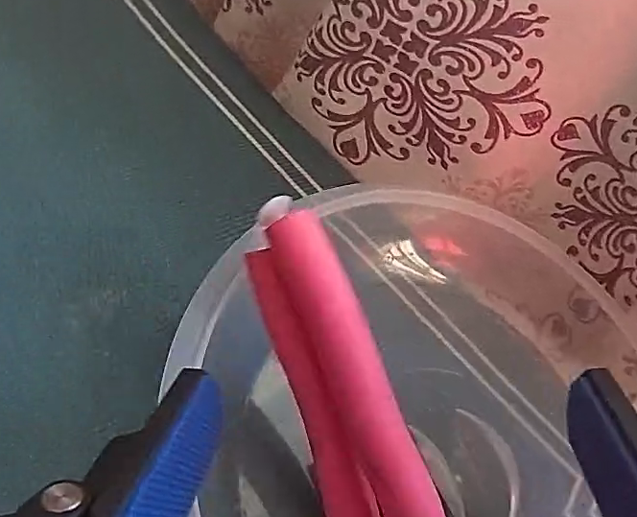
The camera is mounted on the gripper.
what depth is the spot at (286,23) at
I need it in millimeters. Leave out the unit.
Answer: 286
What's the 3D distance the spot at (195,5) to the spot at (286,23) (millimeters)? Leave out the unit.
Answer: 66
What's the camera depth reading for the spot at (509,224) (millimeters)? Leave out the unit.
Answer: 248
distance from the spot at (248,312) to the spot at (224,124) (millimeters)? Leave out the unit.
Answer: 115
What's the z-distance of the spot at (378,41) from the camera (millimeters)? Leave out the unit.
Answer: 238
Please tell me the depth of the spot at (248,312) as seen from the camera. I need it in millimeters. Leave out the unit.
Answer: 185
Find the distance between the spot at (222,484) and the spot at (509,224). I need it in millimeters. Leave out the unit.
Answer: 162
